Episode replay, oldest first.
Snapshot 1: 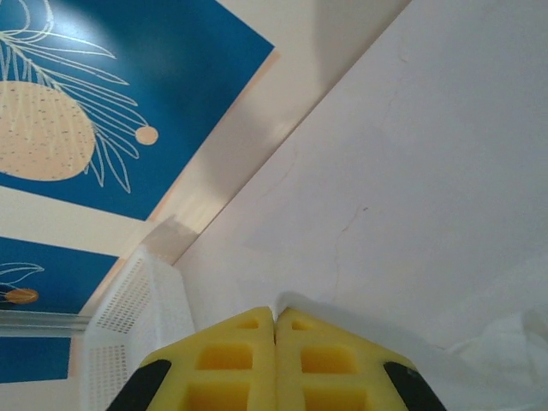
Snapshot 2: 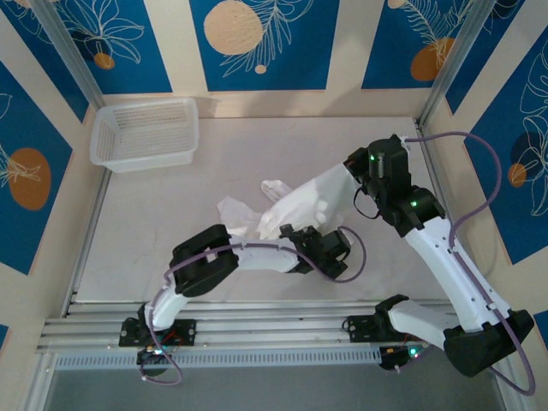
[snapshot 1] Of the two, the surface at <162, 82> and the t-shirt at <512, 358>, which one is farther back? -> surface at <162, 82>
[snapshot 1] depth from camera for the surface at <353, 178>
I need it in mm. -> 481
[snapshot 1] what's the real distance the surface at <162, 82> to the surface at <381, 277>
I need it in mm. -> 399
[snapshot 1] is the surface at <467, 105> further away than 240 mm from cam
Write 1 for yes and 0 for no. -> 1
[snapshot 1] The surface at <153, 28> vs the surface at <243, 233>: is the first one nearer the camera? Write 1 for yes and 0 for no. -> 1
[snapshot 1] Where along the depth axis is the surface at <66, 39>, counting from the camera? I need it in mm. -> 409
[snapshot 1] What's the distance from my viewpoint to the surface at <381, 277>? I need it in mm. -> 407
